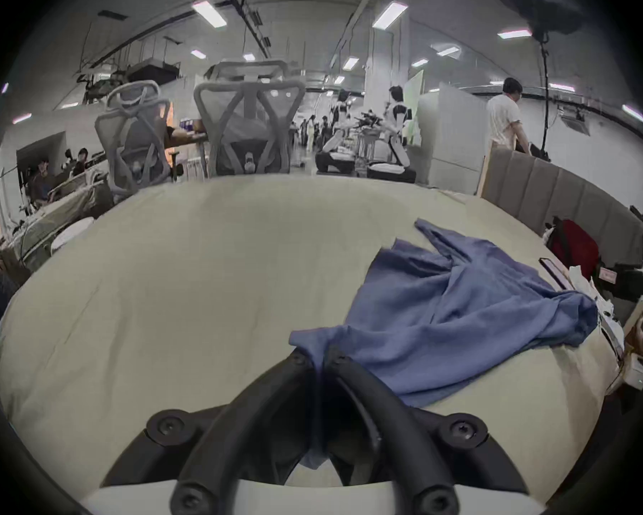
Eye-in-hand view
What distance is the surface at (490, 215) from the camera at? (Unit: centimetres) Number only.
67.3
which one closer to camera, the surface at (222, 186) or the surface at (402, 212)?
surface at (402, 212)
Answer this for the image: the surface at (494, 209) closer to the camera than the surface at (398, 315)?
nope
How far does the camera sit from the surface at (302, 255)? (Unit: centimetres) Number only.
33.4
Looking at this photo, what's the depth of the surface at (467, 214)? (Unit: centimetres) Number only.
62.8
how far apart the surface at (494, 209) and the surface at (302, 255)
(Unit: centimetres) Number only.
106.3
Between the surface at (467, 214) and the surface at (490, 215), how far is it? (Unit: centimetres) Number only.
19.0
